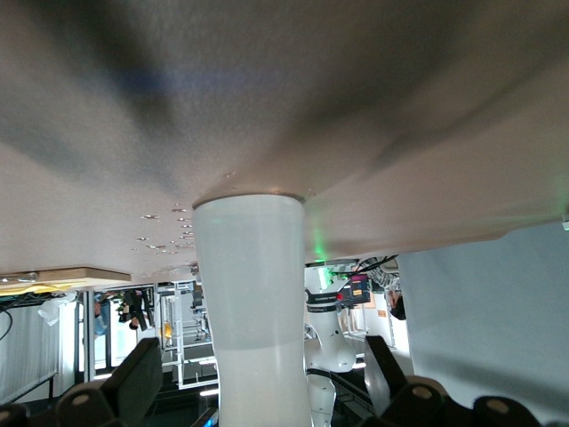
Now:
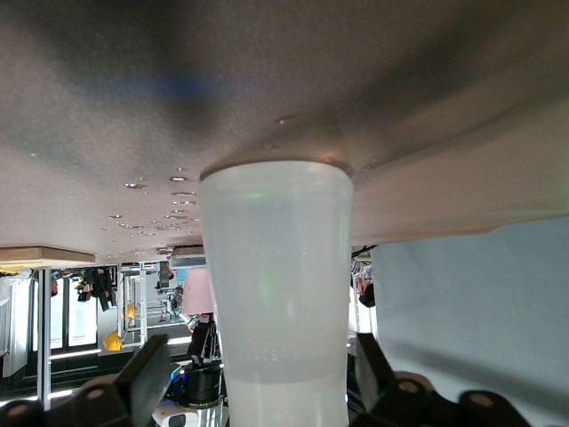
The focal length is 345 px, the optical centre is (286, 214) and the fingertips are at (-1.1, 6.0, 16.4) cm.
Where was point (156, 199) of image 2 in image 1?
[167, 225]
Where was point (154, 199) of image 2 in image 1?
[166, 225]
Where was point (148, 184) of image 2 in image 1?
[158, 214]
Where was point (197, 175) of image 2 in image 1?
[190, 207]
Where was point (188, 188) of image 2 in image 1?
[188, 215]
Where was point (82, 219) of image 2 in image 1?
[115, 242]
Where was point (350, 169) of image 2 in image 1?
[300, 196]
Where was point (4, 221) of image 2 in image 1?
[52, 244]
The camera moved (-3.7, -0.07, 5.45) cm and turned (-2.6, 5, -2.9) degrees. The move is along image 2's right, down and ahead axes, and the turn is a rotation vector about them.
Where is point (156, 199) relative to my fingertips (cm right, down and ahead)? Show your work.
Match in image 1: (167, 225)
Lens distortion: small
Corrected for the turn = (167, 225) rotated by (2.6, -5, 2.9) degrees = (132, 202)
Parallax in x = 132 − 156 = -24 px
Pixels from centre = 132 − 286 = -154 px
Depth = (focal length × move right − pixels from centre × move ahead) / parallax = (345 × (-3.7) − (-154) × 5.45) / (-24) = (-1276.5 − (-839.3)) / (-24) = -437.2 / (-24) = 18.2 cm
Right of the camera = (x − centre x) × depth / focal length = (156 − 286) × 18.2 / 345 = -6.9 cm
Down from the camera = (y − centre y) × depth / focal length = (199 − 214) × 18.2 / 345 = -0.8 cm
From the fingertips = (right, down, depth) − fingertips = (-6.9, -0.8, 18.2) − (-1.1, 6.0, 16.4) = (-5.8, -6.8, 1.8) cm
Would closing now pinch that exact spot? no
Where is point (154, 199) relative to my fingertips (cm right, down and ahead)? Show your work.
Match in image 1: (166, 225)
Lens distortion: small
Corrected for the turn = (166, 225) rotated by (2.6, -5, 2.9) degrees = (131, 202)
Parallax in x = 131 − 154 = -23 px
Pixels from centre = 131 − 286 = -155 px
Depth = (focal length × move right − pixels from centre × move ahead) / parallax = (345 × (-3.7) − (-155) × 5.45) / (-23) = (-1276.5 − (-844.75)) / (-23) = -431.75 / (-23) = 18.8 cm
Right of the camera = (x − centre x) × depth / focal length = (154 − 286) × 18.8 / 345 = -7.2 cm
Down from the camera = (y − centre y) × depth / focal length = (199 − 214) × 18.8 / 345 = -0.8 cm
From the fingertips = (right, down, depth) − fingertips = (-7.2, -0.8, 18.8) − (-1.1, 6.0, 16.4) = (-6.1, -6.8, 2.4) cm
Would closing now pinch that exact spot? no
